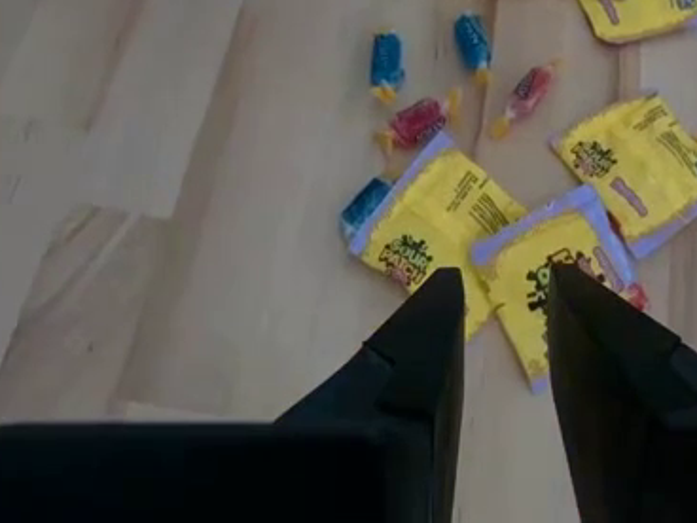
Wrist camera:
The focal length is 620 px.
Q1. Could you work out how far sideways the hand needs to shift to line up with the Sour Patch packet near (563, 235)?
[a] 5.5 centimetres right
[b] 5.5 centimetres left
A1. [a] 5.5 centimetres right

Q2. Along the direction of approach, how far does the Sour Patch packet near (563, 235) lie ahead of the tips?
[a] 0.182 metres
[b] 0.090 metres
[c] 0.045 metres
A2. [a] 0.182 metres

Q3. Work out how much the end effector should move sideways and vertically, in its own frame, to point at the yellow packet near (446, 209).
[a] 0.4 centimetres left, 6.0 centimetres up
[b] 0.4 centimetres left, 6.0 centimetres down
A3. [b] 0.4 centimetres left, 6.0 centimetres down

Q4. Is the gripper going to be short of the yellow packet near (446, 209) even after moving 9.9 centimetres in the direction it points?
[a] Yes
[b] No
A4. [a] Yes

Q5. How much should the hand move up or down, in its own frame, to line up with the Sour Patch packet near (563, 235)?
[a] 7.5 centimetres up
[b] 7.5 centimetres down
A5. [b] 7.5 centimetres down

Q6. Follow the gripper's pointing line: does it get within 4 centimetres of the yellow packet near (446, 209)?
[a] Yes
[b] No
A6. [b] No

